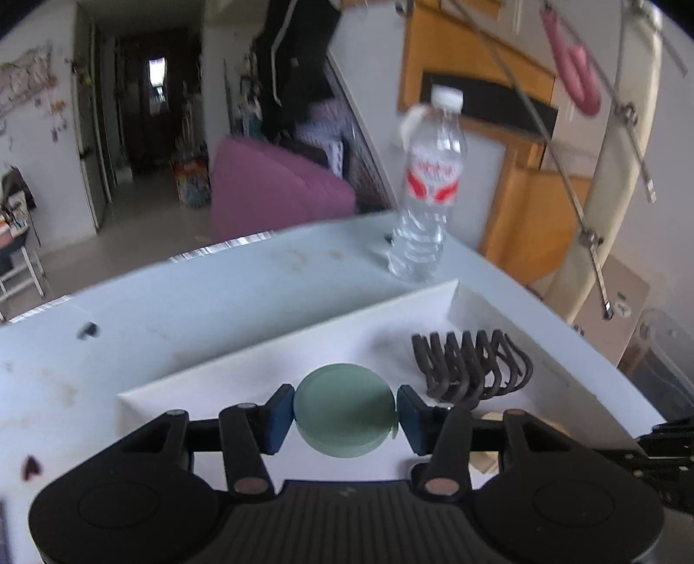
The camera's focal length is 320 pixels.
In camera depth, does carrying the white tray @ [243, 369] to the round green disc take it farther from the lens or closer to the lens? closer
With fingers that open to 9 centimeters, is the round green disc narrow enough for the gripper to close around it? yep
